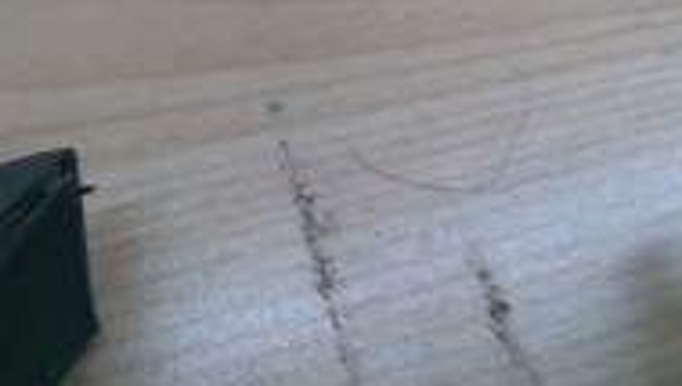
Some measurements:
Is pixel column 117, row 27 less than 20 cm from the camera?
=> yep
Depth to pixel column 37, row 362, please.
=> 8 cm
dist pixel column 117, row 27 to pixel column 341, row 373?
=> 6 cm
